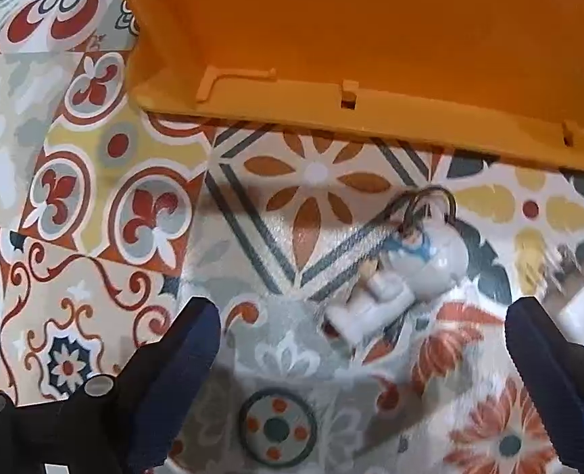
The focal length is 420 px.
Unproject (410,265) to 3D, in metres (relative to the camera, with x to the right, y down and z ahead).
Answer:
(0.036, 0.009, 0.125)

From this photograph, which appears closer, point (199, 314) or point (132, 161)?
point (199, 314)

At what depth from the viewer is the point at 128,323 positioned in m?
0.158

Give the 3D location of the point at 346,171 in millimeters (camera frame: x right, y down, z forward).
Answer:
(22, -26, 164)

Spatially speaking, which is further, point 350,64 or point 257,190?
point 257,190

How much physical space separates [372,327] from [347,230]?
4.5cm

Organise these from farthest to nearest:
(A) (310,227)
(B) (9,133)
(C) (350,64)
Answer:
(B) (9,133), (A) (310,227), (C) (350,64)

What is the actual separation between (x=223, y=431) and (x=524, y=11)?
0.172 m

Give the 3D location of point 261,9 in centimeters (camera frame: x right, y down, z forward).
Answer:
(-1.1, -6.8, 11.3)

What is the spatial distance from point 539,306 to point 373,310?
0.050 m

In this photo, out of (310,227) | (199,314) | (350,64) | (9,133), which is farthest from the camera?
(9,133)

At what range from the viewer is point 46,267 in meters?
0.165

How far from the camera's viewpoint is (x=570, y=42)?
3.62 inches

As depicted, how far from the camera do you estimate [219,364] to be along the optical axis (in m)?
0.152

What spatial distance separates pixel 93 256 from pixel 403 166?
0.448 ft

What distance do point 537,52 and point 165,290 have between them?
0.158 metres

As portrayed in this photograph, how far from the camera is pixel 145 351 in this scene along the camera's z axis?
9.4cm

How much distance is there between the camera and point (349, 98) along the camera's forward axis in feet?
0.502

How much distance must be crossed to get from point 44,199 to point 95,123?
0.044 m

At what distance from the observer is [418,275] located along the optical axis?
125 millimetres

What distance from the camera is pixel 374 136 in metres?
0.153

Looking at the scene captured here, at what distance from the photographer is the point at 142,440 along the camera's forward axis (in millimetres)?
76
